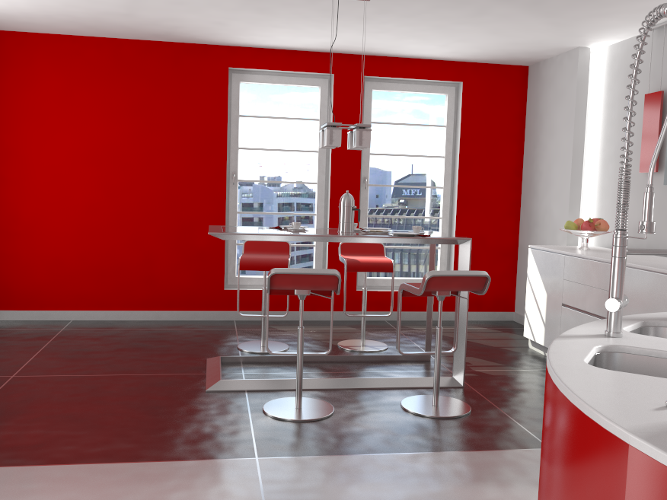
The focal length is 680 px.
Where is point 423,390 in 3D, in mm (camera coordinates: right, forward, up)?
(589, 4414, -919)

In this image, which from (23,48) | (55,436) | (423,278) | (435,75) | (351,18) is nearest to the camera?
(55,436)

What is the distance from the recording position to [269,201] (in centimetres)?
661

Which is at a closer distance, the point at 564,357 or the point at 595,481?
the point at 595,481

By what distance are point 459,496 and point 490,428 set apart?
3.06 ft

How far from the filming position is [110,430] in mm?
3499

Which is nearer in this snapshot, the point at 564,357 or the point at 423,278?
the point at 564,357

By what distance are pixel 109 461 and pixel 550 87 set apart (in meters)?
5.14

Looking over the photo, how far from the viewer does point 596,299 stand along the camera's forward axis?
4.71 metres

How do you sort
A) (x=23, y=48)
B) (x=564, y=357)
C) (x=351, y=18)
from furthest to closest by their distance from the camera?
(x=23, y=48), (x=351, y=18), (x=564, y=357)

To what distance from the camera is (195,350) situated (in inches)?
208

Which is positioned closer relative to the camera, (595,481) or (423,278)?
(595,481)

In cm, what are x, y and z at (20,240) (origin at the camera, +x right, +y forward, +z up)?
(-286, 613, 8)

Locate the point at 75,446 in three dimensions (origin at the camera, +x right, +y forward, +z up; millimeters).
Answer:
(-1254, 3271, -956)

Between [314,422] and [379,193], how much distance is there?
11.4ft

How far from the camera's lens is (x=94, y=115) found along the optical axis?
614 cm

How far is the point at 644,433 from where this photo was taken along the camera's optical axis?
3.82 ft

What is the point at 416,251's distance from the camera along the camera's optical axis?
6922 millimetres

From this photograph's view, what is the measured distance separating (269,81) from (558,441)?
553 centimetres

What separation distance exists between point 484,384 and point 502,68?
3557 millimetres

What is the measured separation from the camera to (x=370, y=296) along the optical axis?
22.1ft

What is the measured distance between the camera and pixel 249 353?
17.2ft

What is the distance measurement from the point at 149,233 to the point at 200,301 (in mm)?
807
